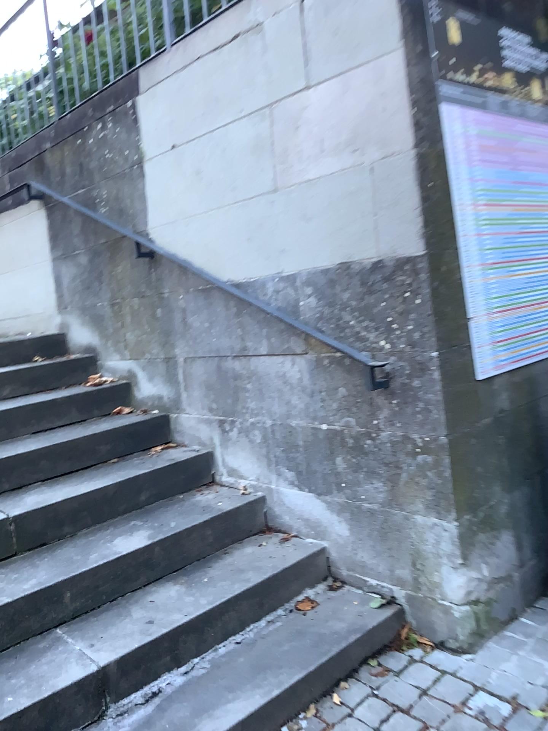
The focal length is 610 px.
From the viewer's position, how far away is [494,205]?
2158mm

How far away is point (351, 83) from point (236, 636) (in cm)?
187

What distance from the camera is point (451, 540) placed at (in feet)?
6.39

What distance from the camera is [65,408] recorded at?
298 centimetres

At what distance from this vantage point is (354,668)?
191cm

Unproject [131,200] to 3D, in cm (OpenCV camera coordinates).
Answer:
(-72, -80, 310)

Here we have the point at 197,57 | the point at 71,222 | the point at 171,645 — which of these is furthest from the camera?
the point at 71,222

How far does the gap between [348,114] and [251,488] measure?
1.54 metres

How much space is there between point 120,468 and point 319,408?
93 cm

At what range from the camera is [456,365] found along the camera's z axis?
1947 mm

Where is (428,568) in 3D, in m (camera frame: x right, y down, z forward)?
(0.52, 0.70, 2.03)

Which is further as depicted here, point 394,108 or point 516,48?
point 516,48

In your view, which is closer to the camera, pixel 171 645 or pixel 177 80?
pixel 171 645

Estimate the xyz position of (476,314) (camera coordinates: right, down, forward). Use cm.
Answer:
(69, -15, 207)

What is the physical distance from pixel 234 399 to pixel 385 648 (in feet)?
3.76

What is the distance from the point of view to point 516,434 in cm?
214

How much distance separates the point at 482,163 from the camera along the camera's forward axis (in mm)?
2119

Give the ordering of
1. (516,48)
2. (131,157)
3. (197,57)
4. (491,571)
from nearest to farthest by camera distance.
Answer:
(491,571)
(516,48)
(197,57)
(131,157)

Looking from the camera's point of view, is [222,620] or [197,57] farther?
[197,57]

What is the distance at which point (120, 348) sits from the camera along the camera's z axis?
3.32 metres

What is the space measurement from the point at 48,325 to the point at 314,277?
2543 mm

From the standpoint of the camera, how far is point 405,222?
1.96m

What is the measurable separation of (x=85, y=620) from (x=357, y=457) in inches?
41.5
